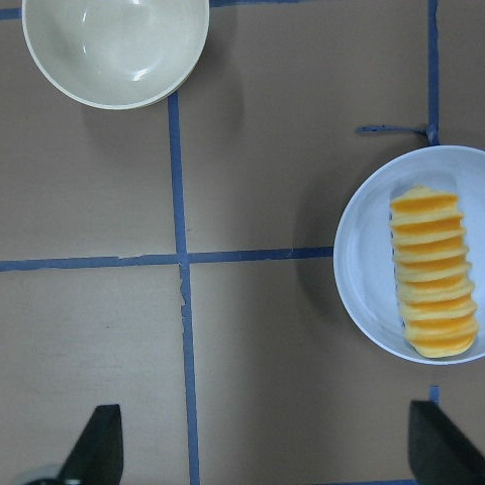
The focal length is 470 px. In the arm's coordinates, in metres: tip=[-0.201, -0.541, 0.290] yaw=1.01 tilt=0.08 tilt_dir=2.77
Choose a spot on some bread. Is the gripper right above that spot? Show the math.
Bread: pixel (438, 308)
Going straight down, the gripper lands at: (245, 290)
Error right in the picture ~ 0.168 m
Error up in the picture ~ -0.013 m
Picture right, in the arm's axes = (cos(yaw), sin(yaw)) = (cos(1.01), sin(1.01)) = (0.532, 0.847)
Picture up, in the arm's axes = (-sin(yaw), cos(yaw)) = (-0.847, 0.532)
Move = error right * picture right + error up * picture up = 0.168 * (0.532, 0.847) + (-0.013) * (-0.847, 0.532) = (0.100, 0.135) m
New position = tip + move = (-0.201, -0.541) + (0.100, 0.135) = (-0.101, -0.406) m
Length of the move = sqrt(0.100**2 + 0.135**2) = 0.168 m
Lined up (within 0.02 m)? 0.168 >= 0.02, so no
